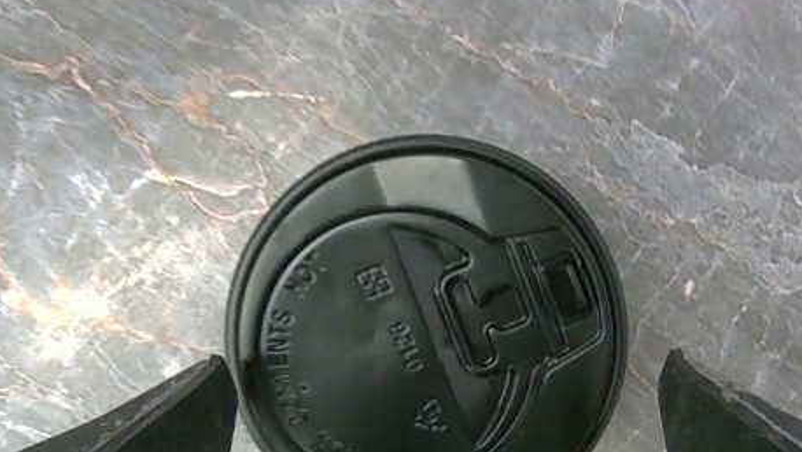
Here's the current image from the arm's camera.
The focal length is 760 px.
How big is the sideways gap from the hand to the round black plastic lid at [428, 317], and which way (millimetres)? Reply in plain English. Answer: Something like 4 mm to the left.
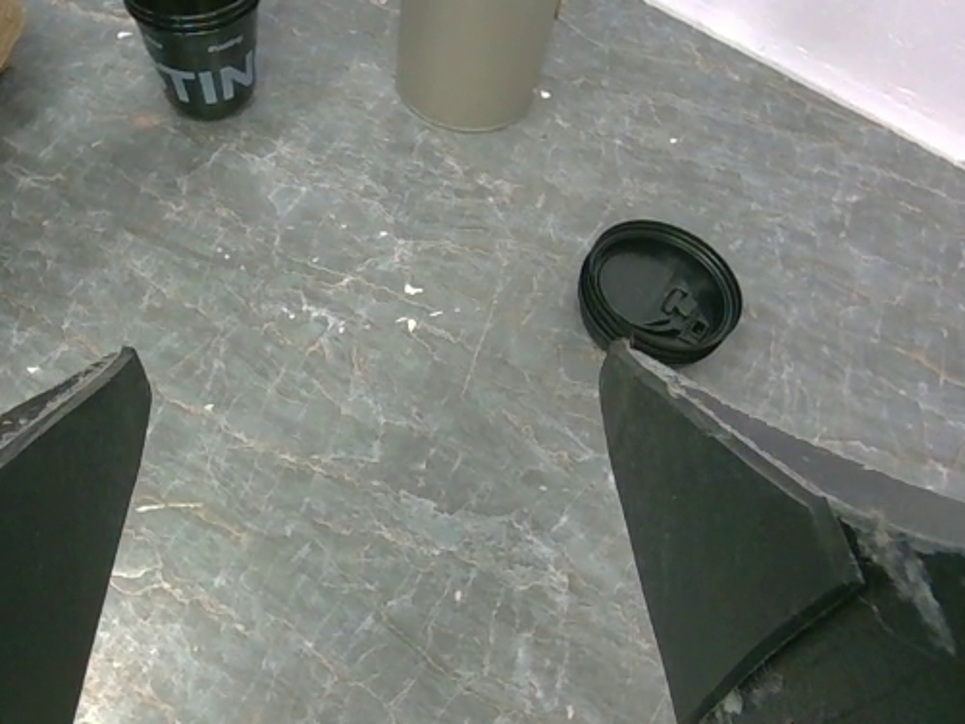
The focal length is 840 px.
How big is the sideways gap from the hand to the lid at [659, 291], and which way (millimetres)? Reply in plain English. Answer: Something like 168 mm to the right.
